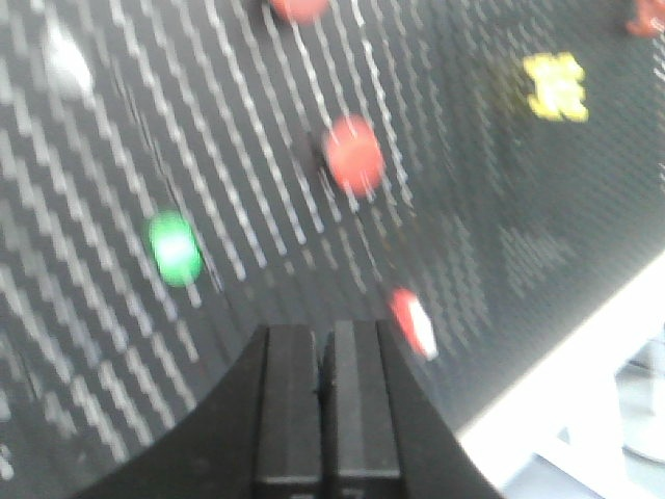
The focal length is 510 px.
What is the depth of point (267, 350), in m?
0.098
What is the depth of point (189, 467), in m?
0.065
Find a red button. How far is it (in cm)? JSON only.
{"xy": [351, 146], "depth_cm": 32.7}
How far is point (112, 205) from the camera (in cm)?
28.0
